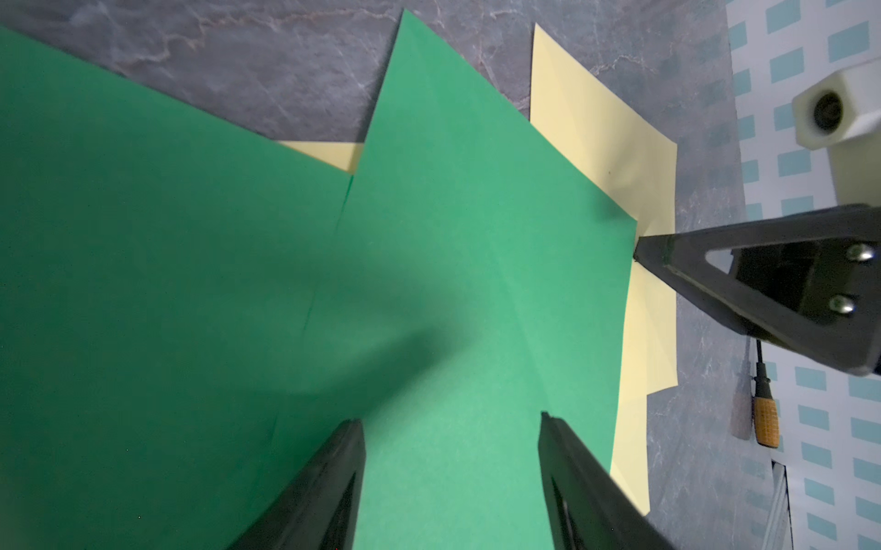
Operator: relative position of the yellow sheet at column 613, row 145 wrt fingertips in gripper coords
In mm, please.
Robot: Right by 110 millimetres / up by 63 millimetres / forward by 150 millimetres
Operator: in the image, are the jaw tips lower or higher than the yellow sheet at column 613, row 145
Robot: Lower
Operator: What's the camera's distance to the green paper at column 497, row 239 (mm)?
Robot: 135 millimetres
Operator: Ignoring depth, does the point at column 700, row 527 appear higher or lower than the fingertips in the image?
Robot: Lower
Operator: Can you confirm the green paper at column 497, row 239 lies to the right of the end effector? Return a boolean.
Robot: True
